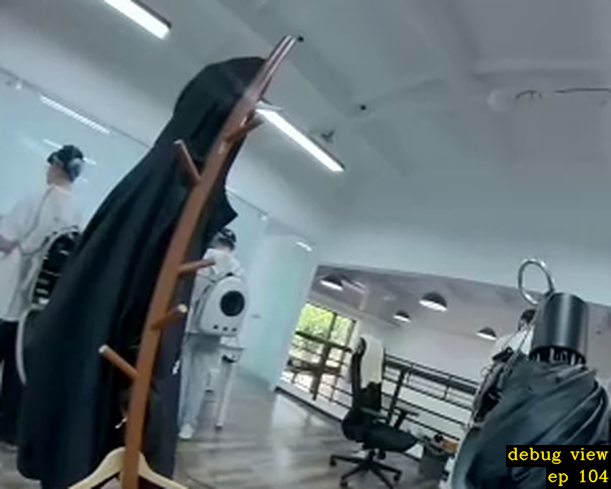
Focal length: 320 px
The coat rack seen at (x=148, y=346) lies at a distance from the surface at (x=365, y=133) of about 409 cm.
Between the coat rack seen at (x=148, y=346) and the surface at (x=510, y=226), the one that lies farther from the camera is the surface at (x=510, y=226).
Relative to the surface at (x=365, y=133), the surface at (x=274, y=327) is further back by 73 cm.
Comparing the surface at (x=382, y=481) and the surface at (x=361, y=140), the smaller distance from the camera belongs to the surface at (x=382, y=481).
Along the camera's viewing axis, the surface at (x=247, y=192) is 475 cm out.
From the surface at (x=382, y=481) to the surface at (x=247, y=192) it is 394 cm.
